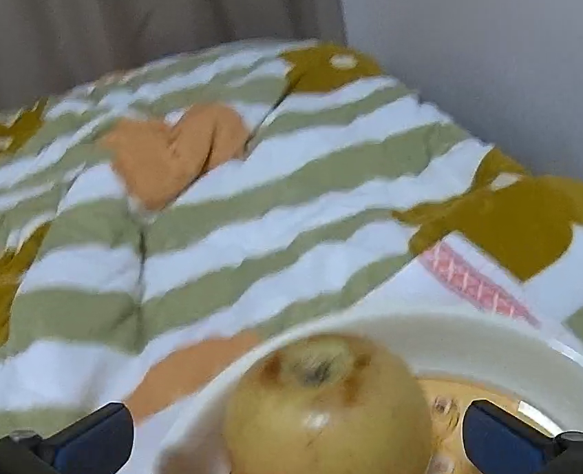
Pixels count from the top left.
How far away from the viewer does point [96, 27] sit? ~1.064 metres.
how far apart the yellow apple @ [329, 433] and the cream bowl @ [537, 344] ~0.104 metres.
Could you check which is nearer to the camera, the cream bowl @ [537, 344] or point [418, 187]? The cream bowl @ [537, 344].
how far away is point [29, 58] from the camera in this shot ~1.042 metres.
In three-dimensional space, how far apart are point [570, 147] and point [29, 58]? ~1.127 metres.
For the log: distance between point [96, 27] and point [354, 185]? ~0.800 metres.
